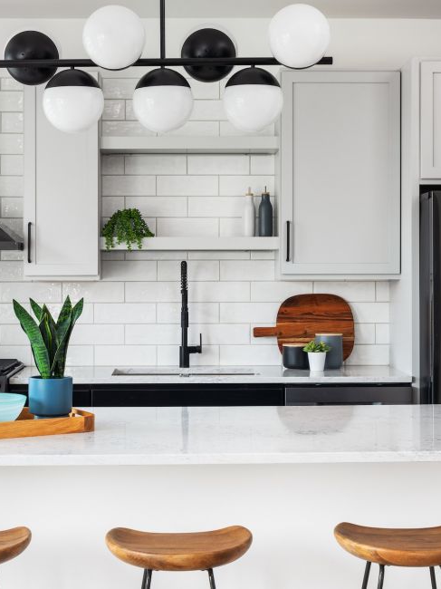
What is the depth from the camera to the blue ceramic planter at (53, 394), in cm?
233.6
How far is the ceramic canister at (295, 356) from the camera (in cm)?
407.0
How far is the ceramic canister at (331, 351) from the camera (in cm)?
402.3
